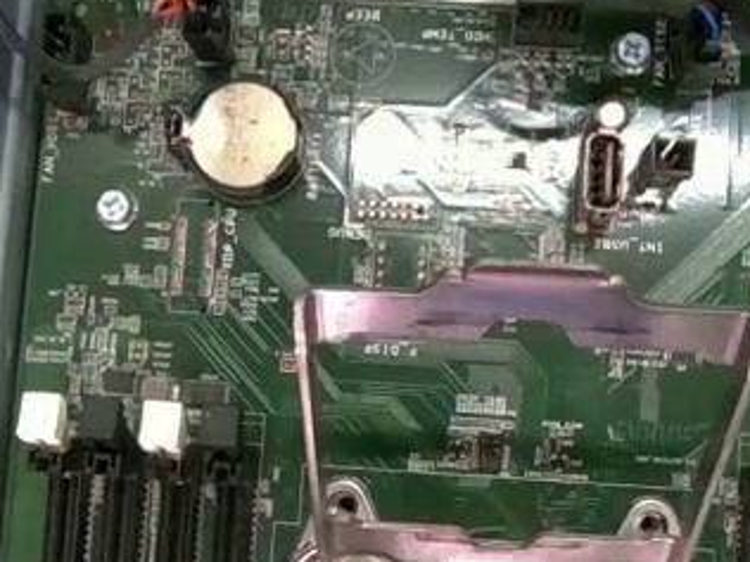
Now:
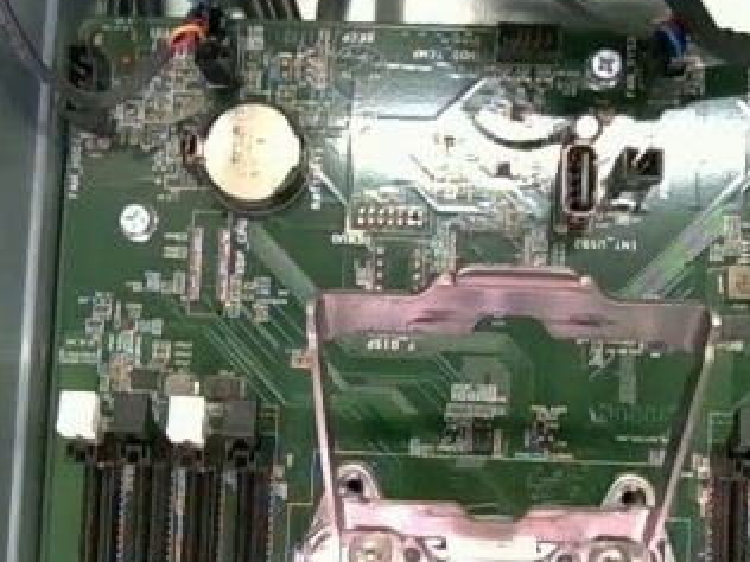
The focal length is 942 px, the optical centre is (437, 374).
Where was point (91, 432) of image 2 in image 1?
[55, 438]
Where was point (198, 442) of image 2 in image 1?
[173, 451]
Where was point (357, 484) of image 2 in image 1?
[349, 503]
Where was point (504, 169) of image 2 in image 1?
[519, 161]
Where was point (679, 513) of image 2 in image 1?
[706, 543]
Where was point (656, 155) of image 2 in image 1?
[687, 147]
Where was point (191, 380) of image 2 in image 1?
[169, 384]
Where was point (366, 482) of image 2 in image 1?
[360, 501]
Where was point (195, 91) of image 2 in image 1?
[184, 68]
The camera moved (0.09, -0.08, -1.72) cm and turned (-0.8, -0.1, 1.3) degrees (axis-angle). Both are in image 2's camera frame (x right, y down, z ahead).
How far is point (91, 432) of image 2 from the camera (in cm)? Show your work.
Same point in image 1: (55, 438)
Lens distortion: small
Without the rotation = (55, 438) rotated by (0.8, 0.1, -1.3) degrees = (59, 433)
Parallax in x = 59 - 91 = -32 px
Pixels from centre = 59 - 437 = -378 px
Depth = (focal length * move right - pixels from centre * move ahead) / parallax = (942 * 0.09 - (-378) * (-1.72)) / (-32) = (84.78 - 650.16) / (-32) = -565.38 / (-32) = 17.7 cm
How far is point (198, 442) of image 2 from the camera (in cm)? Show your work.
Same point in image 1: (173, 451)
Lens distortion: small
Without the rotation = (173, 451) rotated by (0.8, 0.1, -1.3) degrees = (177, 444)
Parallax in x = 177 - 198 = -21 px
Pixels from centre = 177 - 437 = -260 px
Depth = (focal length * move right - pixels from centre * move ahead) / parallax = (942 * 0.09 - (-260) * (-1.72)) / (-21) = (84.78 - 447.2) / (-21) = -362.42 / (-21) = 17.3 cm
